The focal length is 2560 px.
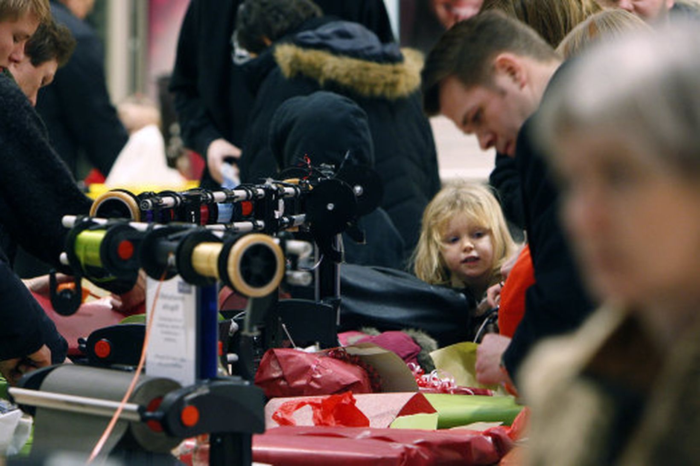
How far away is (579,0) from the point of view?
6195mm

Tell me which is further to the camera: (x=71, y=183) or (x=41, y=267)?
(x=41, y=267)

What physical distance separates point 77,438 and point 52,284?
47.4 inches

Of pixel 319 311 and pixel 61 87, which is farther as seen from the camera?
pixel 61 87

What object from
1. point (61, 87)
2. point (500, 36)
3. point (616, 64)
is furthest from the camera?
point (61, 87)

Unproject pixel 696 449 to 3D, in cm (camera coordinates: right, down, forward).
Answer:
(29, 18, 218)

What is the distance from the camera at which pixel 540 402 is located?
2449mm

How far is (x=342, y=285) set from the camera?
23.5 ft

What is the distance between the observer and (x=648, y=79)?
214cm

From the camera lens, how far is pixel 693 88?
2119mm

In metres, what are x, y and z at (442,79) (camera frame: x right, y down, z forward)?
(0.17, -0.29, 4.80)

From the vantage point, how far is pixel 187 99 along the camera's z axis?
10.3 m

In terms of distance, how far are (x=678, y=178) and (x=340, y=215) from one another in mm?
3929

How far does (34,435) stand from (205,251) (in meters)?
0.50

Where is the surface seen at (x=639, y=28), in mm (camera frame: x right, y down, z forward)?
(556, -392, 4922)

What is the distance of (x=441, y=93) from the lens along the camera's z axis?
15.9 ft

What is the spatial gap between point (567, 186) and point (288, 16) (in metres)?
6.50

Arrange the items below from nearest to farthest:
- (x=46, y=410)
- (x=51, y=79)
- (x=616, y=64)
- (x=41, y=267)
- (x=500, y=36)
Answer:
(x=616, y=64) < (x=46, y=410) < (x=500, y=36) < (x=51, y=79) < (x=41, y=267)

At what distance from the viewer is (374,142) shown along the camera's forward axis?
29.5 feet

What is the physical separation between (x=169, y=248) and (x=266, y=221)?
188 centimetres

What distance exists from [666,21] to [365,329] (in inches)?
149

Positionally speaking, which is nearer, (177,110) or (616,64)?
(616,64)

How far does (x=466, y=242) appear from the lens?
765 centimetres
